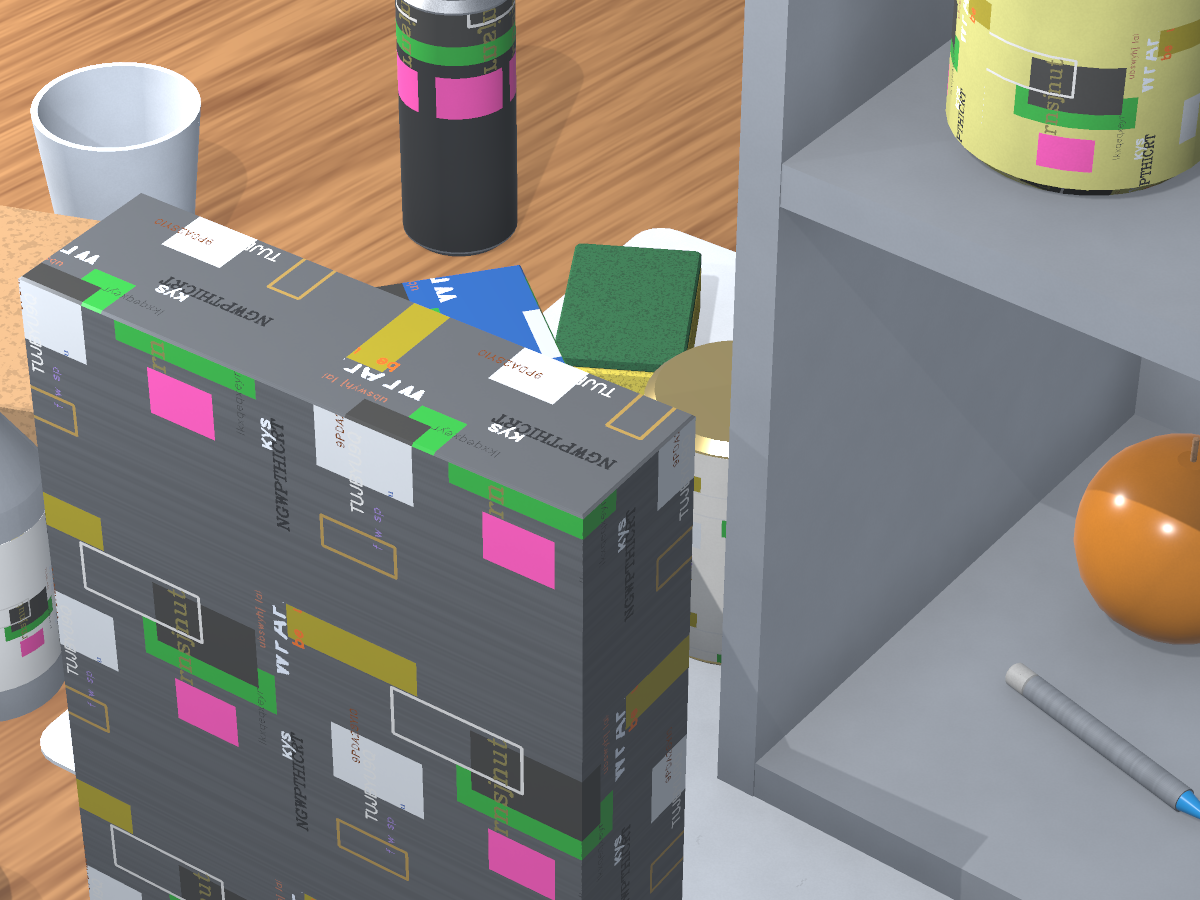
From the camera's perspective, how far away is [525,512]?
0.944 meters

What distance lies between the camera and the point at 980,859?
4.108 ft

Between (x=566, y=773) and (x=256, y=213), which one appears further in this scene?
(x=256, y=213)

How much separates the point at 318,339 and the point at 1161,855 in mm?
423

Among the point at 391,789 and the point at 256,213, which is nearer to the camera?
the point at 391,789

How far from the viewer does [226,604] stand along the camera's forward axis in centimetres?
104.4

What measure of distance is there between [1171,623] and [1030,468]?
0.111m

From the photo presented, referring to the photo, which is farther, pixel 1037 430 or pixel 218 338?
pixel 1037 430

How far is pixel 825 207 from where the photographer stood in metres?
1.129

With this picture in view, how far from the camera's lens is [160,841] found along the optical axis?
3.711ft

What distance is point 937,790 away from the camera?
1.281m

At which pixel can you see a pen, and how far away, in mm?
[1103,740], 1290 mm

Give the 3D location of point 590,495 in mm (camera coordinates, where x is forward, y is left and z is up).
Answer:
(938, 3, -12)

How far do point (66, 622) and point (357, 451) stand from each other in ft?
0.559

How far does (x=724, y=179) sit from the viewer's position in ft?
5.392

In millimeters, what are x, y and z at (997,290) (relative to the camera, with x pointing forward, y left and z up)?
(1100, -126, 51)

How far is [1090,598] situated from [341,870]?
0.405 meters

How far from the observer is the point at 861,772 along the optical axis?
128.8 cm
